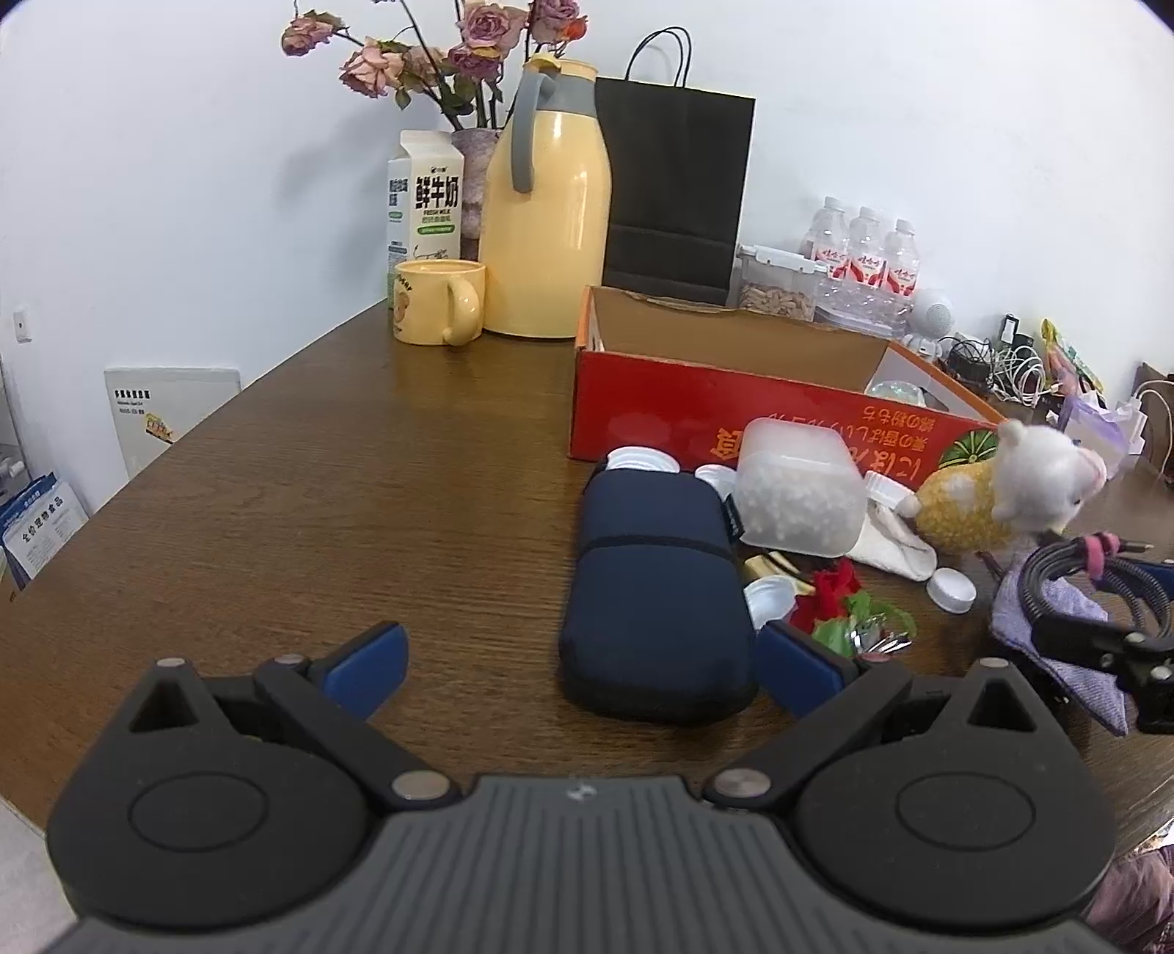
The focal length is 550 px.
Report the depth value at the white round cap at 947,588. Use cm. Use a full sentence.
Measured from the camera, the white round cap at 947,588 is 24.1 cm away.
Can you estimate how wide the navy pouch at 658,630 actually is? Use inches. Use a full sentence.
Edge to edge, the navy pouch at 658,630 spans 2.6 in.
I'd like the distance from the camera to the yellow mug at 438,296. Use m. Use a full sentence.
The depth of the yellow mug at 438,296 is 0.489 m.
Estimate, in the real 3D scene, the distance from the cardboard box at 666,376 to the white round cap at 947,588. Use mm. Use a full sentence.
The white round cap at 947,588 lies at a distance from the cardboard box at 666,376 of about 197 mm.
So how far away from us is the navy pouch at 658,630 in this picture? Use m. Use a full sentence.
In this image, the depth of the navy pouch at 658,630 is roughly 0.185 m.
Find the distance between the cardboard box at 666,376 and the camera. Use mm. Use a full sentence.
In camera coordinates, the cardboard box at 666,376 has a depth of 301 mm.
